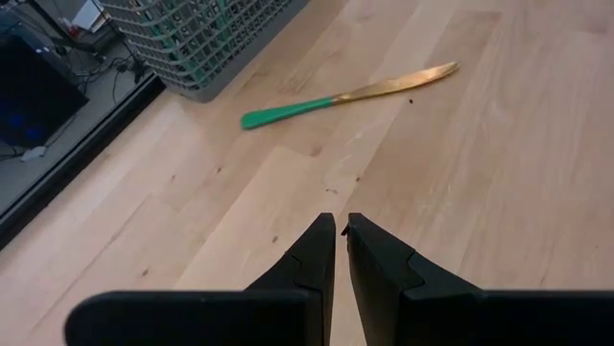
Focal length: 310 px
Along the gripper's pointing direction, would the teal handle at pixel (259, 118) lie beyond a 100 mm advance?
(A) Yes
(B) No
A
Where does the teal handle sit, left or right, with respect to the gripper?
(A) left
(B) right
A
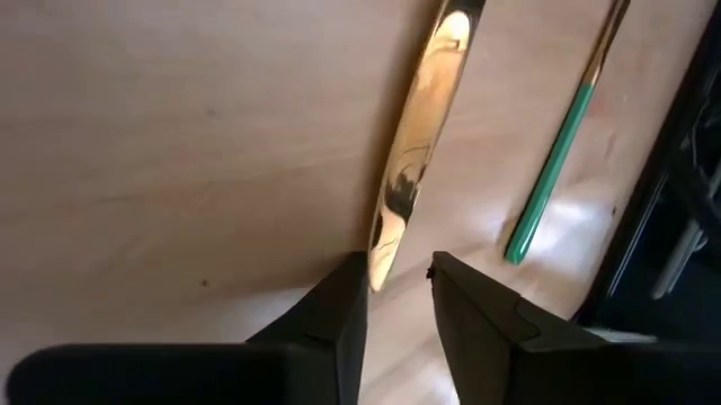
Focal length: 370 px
Along the gripper's pointing direction, would the slim teal handle lie beyond a 95 mm advance?
(A) Yes
(B) No
B
Where does the slim teal handle sit, left or right, with respect to the gripper?
(A) right
(B) left
A
